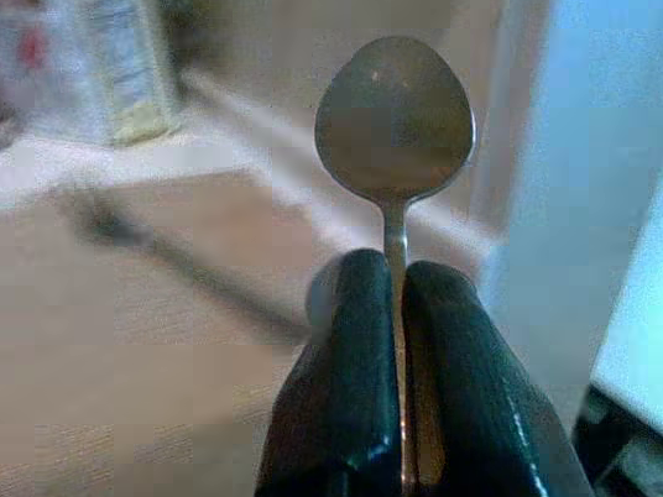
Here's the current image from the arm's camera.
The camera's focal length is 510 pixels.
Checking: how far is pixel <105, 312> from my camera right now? ~0.207 m
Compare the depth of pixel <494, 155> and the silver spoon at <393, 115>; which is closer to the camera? The silver spoon at <393, 115>
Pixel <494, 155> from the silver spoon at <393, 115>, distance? ~0.078 m
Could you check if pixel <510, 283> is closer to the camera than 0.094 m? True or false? False
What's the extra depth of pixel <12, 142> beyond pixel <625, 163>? ~0.219 m
